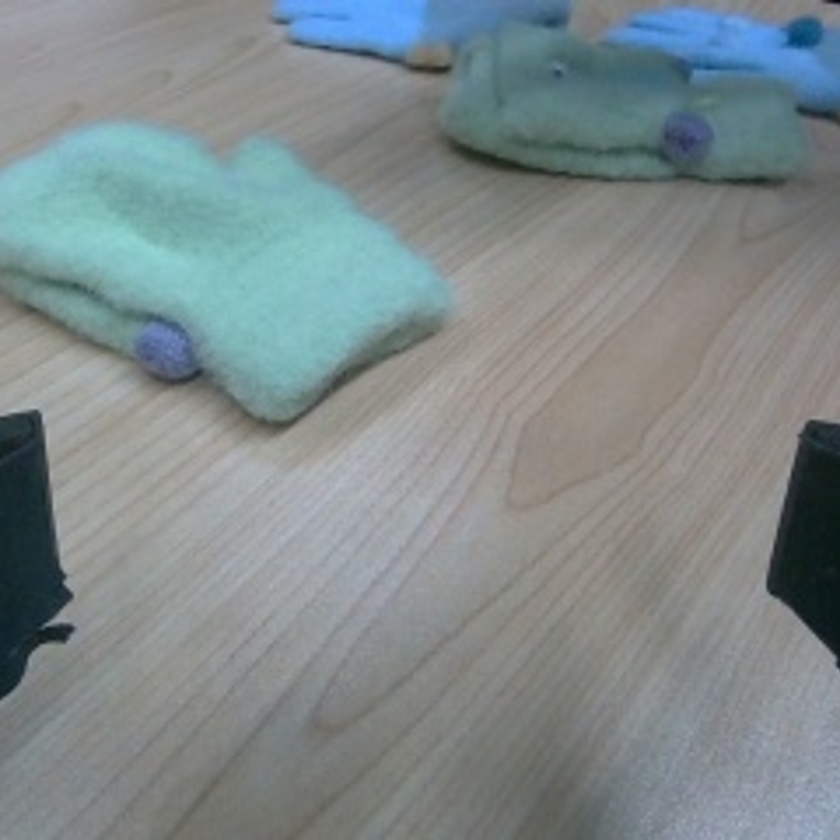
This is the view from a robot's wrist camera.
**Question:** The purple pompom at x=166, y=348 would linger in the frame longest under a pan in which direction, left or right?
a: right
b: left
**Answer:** b

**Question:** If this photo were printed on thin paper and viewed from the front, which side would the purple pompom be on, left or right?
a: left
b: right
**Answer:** a

